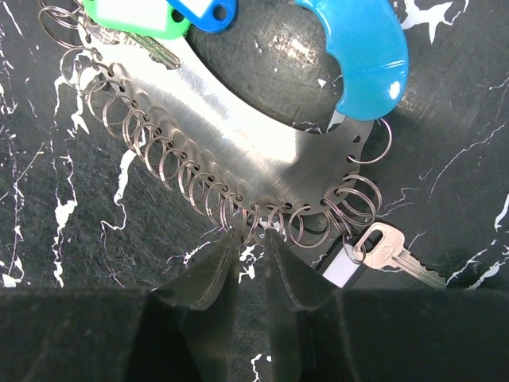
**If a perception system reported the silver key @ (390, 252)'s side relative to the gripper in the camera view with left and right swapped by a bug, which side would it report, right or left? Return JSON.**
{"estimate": "left"}

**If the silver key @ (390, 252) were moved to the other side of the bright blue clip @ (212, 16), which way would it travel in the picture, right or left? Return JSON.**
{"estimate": "left"}

